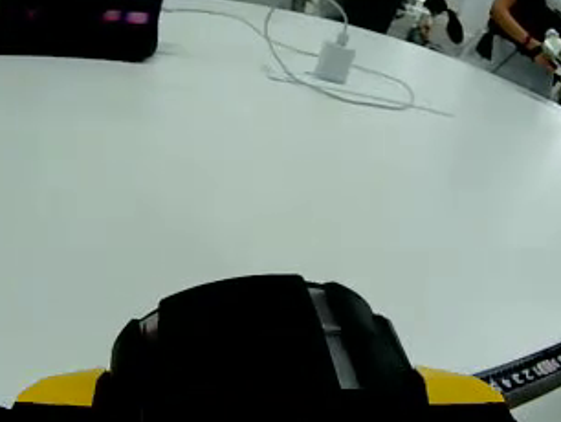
Does the point at (110, 169) appear closer to the camera than the point at (464, 400) in this picture?
[A] Yes
[B] No
B
Based on this photo, what's the distance between the point at (110, 169) and the point at (239, 94)?
[A] 198 mm
[B] 819 mm
[C] 402 mm
A
The point at (61, 94) or the point at (239, 94): which one is nearer the camera?
[A] the point at (239, 94)
[B] the point at (61, 94)
B
what's the real distance the point at (61, 94) to the point at (464, 400)
[A] 267 mm
[B] 387 mm
B
